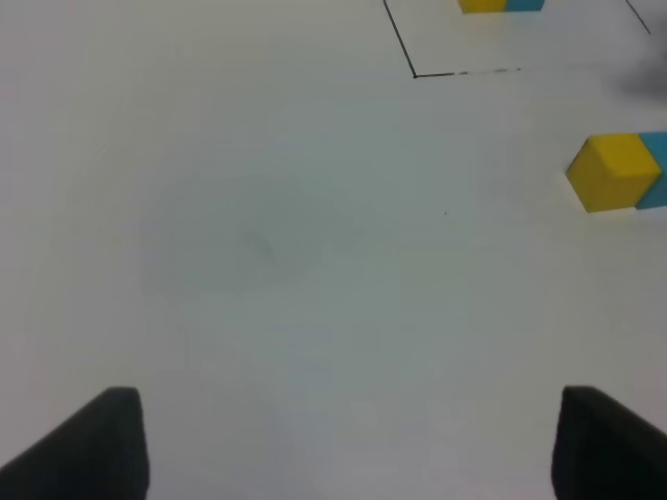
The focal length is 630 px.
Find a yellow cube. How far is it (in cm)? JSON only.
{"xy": [613, 172], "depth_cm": 43.4}
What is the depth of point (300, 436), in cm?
35.0
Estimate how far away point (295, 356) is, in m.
0.377
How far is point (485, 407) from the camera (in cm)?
37.0
